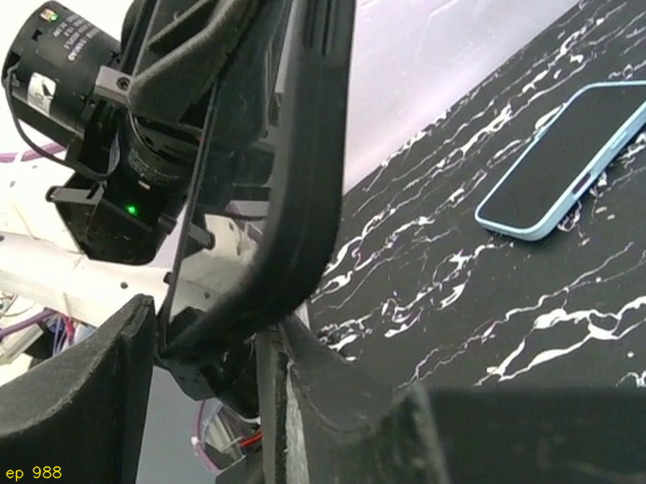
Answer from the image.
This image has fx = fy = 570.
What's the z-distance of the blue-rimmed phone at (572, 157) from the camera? It's roughly 46.5 centimetres from the lens.
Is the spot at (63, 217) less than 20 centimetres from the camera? nope
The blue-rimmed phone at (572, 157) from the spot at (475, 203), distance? It's about 9.2 centimetres.
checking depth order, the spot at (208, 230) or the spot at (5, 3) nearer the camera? The spot at (208, 230), I think.
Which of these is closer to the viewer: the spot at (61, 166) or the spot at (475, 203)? I'd say the spot at (61, 166).
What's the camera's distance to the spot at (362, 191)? 70.0 centimetres or so.
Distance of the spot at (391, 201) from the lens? Around 63.8 centimetres.
